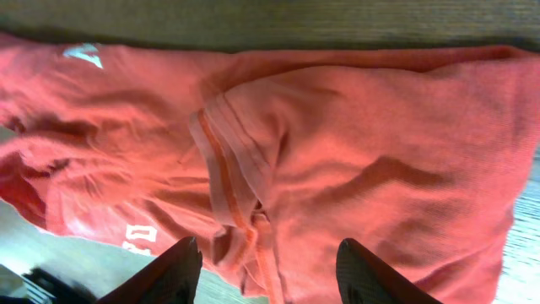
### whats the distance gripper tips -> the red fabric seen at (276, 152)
Distance is 8 centimetres.

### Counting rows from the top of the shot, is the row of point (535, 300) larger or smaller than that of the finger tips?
The row number is larger for point (535, 300).

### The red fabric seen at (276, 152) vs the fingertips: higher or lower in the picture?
The red fabric seen at (276, 152) is higher in the picture.

